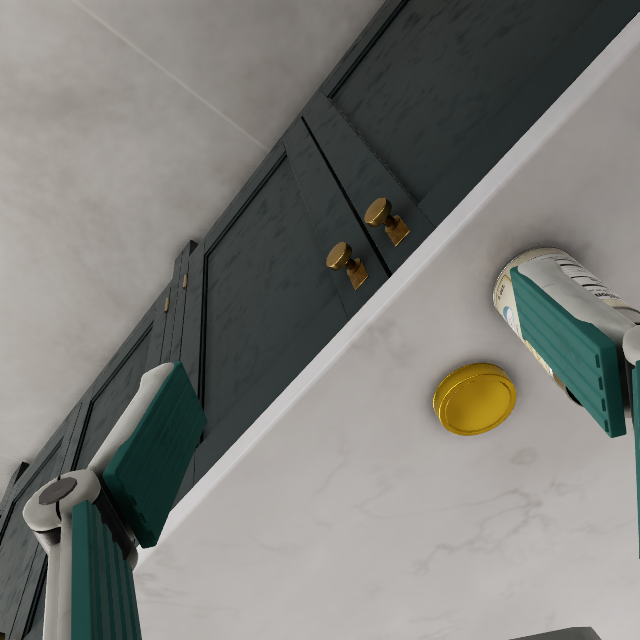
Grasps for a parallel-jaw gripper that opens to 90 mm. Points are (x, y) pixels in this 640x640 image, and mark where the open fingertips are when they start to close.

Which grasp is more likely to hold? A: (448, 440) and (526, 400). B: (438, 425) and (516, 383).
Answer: B

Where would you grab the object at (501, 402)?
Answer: [[433, 418], [513, 375]]

